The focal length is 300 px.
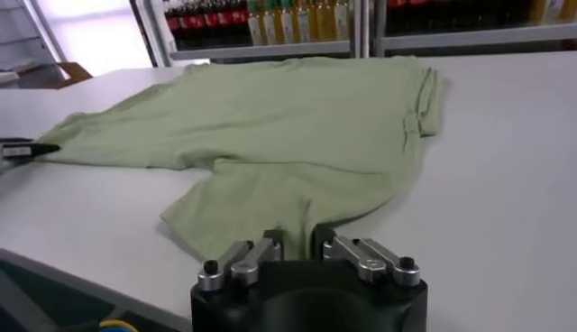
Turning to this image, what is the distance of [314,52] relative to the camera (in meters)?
1.17

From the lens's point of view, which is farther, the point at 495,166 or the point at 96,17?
the point at 96,17

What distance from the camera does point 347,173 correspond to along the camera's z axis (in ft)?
0.97

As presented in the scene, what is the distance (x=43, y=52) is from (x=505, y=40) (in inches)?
138.98

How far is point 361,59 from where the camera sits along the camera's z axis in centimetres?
63.0

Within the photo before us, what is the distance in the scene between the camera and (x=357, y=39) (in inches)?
39.90

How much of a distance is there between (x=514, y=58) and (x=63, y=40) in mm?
3310

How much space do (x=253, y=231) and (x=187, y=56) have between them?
1365 mm

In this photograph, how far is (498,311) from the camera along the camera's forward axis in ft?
0.57

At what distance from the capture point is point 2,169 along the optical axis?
414 millimetres

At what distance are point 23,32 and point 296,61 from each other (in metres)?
3.19

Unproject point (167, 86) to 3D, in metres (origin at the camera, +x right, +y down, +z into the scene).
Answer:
(-0.275, -0.184, 0.657)

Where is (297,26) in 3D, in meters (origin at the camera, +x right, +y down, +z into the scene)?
(0.020, -0.558, 1.164)

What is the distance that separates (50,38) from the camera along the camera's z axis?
263.3 cm

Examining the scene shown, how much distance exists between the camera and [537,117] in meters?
0.34

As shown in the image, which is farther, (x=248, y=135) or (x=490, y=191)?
(x=248, y=135)

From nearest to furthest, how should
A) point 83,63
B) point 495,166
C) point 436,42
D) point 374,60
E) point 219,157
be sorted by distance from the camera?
point 495,166
point 219,157
point 374,60
point 436,42
point 83,63

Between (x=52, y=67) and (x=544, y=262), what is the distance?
365.4 centimetres

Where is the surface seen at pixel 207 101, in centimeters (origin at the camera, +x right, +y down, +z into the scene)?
(-15.3, -12.4, 54.5)

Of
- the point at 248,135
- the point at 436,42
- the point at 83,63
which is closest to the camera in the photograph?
the point at 248,135

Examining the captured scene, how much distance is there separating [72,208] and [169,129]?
0.18 metres

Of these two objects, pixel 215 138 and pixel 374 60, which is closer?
pixel 215 138

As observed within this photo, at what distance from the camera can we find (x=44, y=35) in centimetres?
262.2
